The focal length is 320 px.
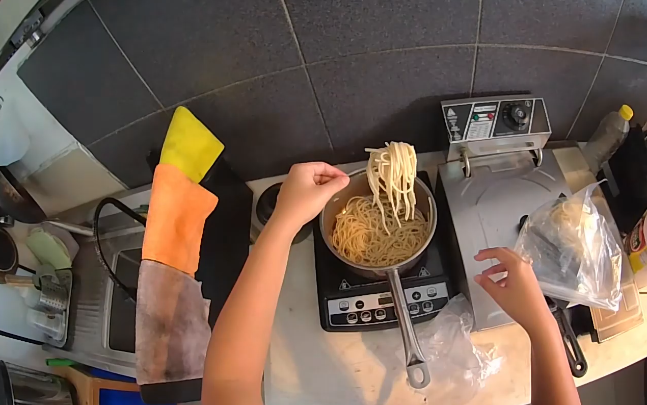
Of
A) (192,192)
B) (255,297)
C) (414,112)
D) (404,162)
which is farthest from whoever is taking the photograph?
(414,112)

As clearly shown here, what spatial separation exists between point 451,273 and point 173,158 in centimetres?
55.5

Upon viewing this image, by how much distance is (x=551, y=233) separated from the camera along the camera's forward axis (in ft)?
1.346

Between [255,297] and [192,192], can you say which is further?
[192,192]

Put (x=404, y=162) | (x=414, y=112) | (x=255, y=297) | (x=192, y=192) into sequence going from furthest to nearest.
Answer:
(x=414, y=112) > (x=192, y=192) > (x=404, y=162) > (x=255, y=297)

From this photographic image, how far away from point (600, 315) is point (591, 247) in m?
0.204

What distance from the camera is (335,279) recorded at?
2.043 ft

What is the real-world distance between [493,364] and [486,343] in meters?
0.084

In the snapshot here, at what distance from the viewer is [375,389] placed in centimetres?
54.4

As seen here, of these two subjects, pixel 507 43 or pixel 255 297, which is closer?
pixel 255 297

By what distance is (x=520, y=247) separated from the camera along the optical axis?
0.428m

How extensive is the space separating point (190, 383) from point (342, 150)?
568 mm

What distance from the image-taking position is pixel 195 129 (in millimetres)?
522

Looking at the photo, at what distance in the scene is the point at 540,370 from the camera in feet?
0.889

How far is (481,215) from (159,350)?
22.63 inches

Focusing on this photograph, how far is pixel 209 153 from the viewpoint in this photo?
54.6cm

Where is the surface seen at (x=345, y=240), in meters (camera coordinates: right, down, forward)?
(0.045, 0.077, 0.631)

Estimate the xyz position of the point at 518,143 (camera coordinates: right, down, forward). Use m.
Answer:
(0.373, -0.122, 0.516)

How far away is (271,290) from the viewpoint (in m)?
0.353

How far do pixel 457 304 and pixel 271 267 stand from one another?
338 mm

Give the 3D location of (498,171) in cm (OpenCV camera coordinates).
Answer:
(34.3, -6.7, 55.0)

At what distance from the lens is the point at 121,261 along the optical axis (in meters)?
0.834

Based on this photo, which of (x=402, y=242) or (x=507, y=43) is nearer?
(x=507, y=43)
